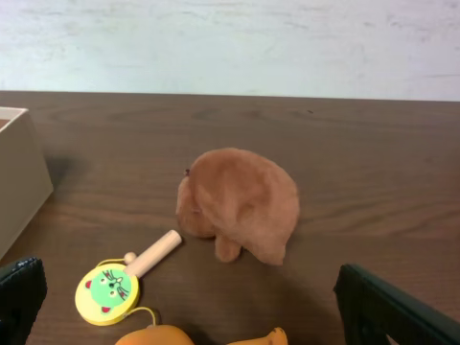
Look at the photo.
the plush at pixel (239, 201) real width (millimeters) ... 104
estimated depth of the plush at pixel (239, 201) (millimeters) ... 246
